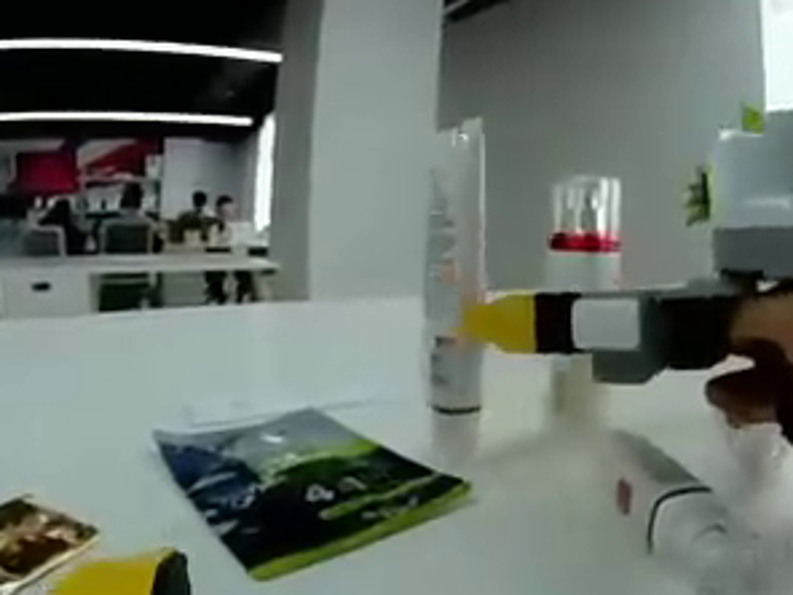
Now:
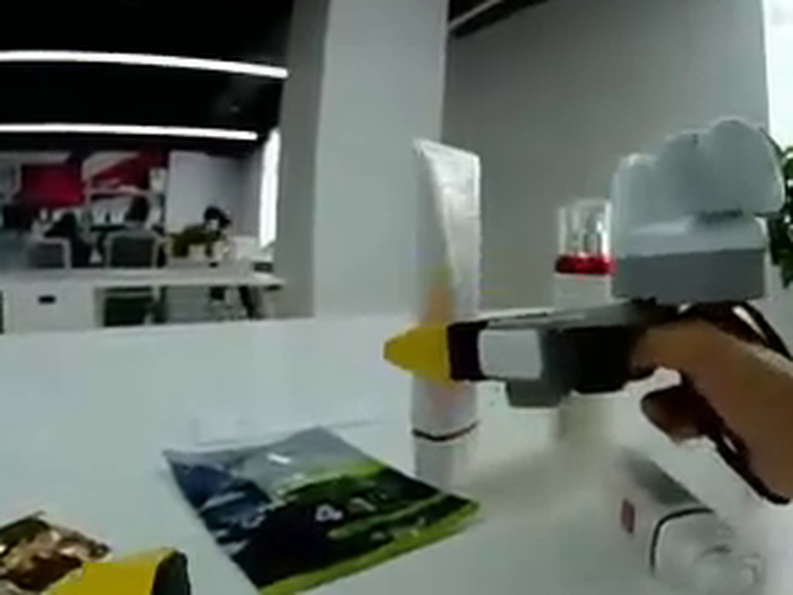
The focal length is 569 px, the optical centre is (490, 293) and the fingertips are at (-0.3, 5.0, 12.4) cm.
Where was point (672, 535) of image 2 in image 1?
[670, 515]
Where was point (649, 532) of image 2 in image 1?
[646, 511]
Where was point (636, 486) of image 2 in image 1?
[633, 465]
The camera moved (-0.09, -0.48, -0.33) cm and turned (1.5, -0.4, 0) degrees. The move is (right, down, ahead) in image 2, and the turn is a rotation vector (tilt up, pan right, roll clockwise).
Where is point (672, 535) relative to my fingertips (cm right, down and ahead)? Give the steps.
In image 1: (670, 515)
Lens distortion: too large to triangulate
Estimated depth ≈ 20.4 cm
Right of the camera ≈ 7.3 cm
Down from the camera ≈ 9.6 cm
Offset = (right, down, depth) - fingertips = (7.3, 9.6, 20.4) - (-0.3, 5.0, 12.4) = (7.6, 4.6, 8.0) cm
Between the fingers? no
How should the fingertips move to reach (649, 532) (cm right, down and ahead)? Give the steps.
In image 1: (646, 511)
Lens distortion: too large to triangulate
Estimated depth ≈ 21.7 cm
Right of the camera ≈ 6.7 cm
Down from the camera ≈ 10.0 cm
Offset = (right, down, depth) - fingertips = (6.7, 10.0, 21.7) - (-0.3, 5.0, 12.4) = (7.0, 5.0, 9.3) cm
Between the fingers? no
